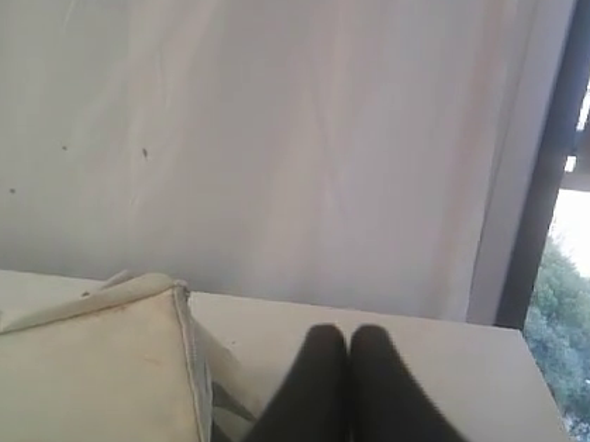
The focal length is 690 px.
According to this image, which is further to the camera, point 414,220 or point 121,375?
point 414,220

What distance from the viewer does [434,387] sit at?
76.1 centimetres

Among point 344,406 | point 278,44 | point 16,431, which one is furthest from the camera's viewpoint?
point 278,44

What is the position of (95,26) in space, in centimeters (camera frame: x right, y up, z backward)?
(-22.8, 22.3, -80.8)

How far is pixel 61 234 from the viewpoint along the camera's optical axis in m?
0.912

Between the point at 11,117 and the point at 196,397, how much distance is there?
0.496 m

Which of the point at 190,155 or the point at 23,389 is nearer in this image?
the point at 23,389

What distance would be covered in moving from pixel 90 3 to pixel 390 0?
340 millimetres

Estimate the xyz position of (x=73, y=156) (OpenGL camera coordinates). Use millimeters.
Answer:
(-271, 79, -872)

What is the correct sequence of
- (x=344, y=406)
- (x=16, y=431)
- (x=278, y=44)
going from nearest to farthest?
(x=344, y=406), (x=16, y=431), (x=278, y=44)

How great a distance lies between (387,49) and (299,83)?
0.113m

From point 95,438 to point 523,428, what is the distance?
0.437 m

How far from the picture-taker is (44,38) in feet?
2.678

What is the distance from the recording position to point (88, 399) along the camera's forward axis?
51.8 cm

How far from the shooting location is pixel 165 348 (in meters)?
0.554

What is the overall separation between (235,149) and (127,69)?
15.7 cm

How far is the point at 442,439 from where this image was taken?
3.17 inches

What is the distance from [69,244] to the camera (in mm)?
917

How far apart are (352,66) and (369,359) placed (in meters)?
0.750

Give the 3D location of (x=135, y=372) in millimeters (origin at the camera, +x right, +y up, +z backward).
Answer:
(-120, -115, -537)

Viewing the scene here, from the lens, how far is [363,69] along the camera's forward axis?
82.3 centimetres

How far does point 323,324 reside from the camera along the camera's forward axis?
0.861 meters

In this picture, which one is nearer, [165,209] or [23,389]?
[23,389]
